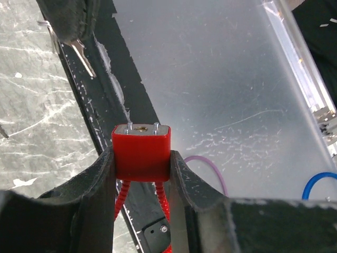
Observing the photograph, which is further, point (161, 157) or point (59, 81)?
point (59, 81)

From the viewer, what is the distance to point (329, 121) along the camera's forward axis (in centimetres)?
57.2

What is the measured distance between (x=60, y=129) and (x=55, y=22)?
0.311 m

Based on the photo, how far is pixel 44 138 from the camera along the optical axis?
1.193 ft

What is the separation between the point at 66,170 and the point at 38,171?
42mm

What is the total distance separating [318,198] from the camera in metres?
0.536

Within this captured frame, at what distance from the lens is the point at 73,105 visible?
38.8cm

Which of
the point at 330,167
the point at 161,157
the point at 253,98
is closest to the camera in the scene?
the point at 161,157

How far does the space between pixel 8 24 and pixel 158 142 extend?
412 millimetres

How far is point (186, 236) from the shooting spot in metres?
0.072

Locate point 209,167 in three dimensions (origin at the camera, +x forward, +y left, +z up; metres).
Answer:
(0.453, -0.080, -0.079)

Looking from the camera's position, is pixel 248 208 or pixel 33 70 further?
pixel 33 70

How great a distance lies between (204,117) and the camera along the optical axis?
471mm

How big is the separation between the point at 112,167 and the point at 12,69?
360 mm

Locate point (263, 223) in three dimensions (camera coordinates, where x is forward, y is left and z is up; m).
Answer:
(0.033, -0.013, -0.014)

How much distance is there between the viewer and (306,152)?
552 mm

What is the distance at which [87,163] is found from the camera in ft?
1.249
